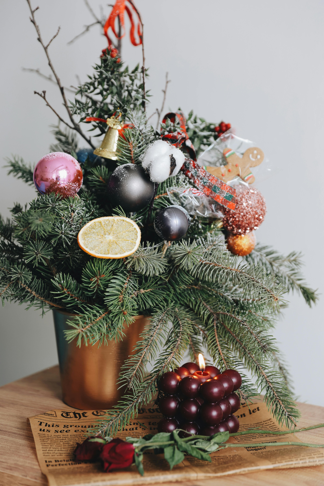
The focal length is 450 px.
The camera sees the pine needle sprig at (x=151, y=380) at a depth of 46.5 cm.
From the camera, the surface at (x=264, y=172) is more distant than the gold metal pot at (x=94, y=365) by 8.6 cm.
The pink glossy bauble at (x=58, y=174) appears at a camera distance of 47.8 cm.
